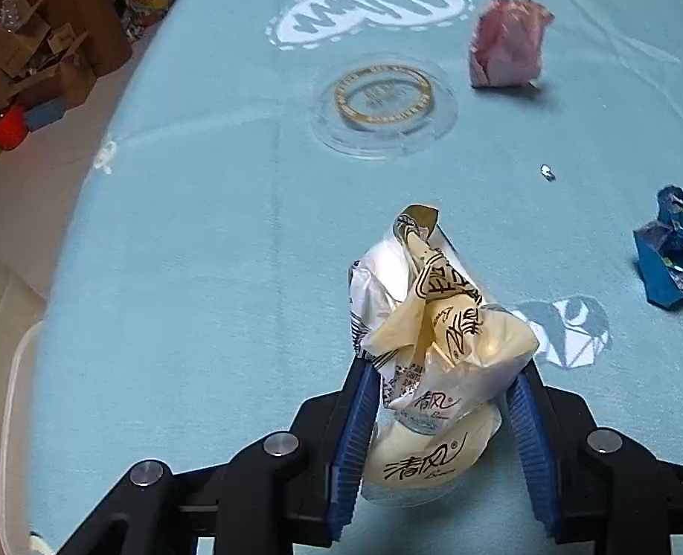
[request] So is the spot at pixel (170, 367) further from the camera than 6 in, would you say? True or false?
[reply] True
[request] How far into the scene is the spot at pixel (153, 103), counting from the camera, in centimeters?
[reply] 30.7 cm
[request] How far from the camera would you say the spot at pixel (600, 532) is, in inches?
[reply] 2.4 in
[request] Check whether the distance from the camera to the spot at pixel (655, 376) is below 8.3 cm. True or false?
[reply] False
